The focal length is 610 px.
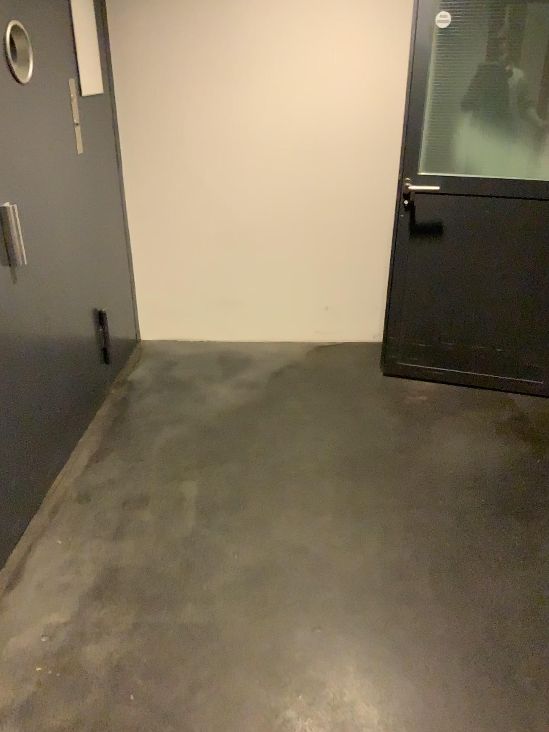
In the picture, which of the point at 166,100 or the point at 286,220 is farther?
the point at 286,220

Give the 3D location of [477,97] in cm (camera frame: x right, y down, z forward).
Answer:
(87, -112, 261)

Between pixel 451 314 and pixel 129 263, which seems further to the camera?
pixel 129 263

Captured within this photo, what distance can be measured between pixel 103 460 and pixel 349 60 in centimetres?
226

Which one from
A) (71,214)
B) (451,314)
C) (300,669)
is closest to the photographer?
(300,669)

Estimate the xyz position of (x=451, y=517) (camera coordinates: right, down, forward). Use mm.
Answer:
(654, 584, 2236)

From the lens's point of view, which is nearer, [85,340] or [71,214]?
[71,214]

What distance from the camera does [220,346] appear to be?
144 inches

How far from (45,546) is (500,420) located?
2.02 m

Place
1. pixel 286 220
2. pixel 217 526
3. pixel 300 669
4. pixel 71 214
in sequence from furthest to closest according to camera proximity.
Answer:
pixel 286 220 > pixel 71 214 > pixel 217 526 > pixel 300 669

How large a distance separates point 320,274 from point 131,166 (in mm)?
1199

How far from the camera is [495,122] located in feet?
8.64

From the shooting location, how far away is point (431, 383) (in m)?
3.18

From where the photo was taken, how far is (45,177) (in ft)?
7.47

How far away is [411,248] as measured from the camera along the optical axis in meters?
2.97

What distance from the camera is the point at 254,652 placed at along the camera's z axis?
1735 millimetres

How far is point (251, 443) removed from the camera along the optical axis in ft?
8.90

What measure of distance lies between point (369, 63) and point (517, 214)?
3.54ft

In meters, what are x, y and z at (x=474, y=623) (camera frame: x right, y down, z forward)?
(0.60, 0.79, 1.81)

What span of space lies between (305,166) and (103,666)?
100 inches

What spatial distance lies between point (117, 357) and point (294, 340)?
1.06 metres

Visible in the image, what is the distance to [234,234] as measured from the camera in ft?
11.3

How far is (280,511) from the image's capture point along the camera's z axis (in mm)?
2283
